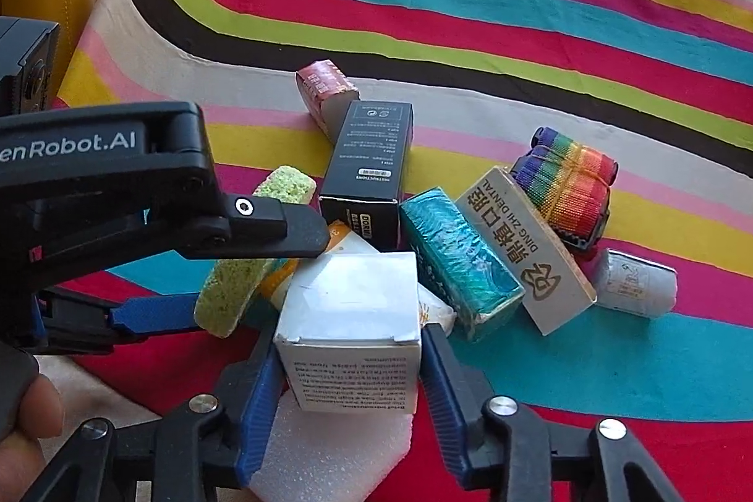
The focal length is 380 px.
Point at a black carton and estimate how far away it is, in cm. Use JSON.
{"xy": [362, 191], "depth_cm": 17.9}
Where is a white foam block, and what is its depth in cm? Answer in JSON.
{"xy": [324, 464], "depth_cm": 10.8}
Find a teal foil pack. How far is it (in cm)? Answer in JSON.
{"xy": [462, 269], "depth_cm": 15.7}
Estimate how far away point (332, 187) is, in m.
0.183
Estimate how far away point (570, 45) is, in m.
0.327
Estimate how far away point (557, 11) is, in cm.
34.1
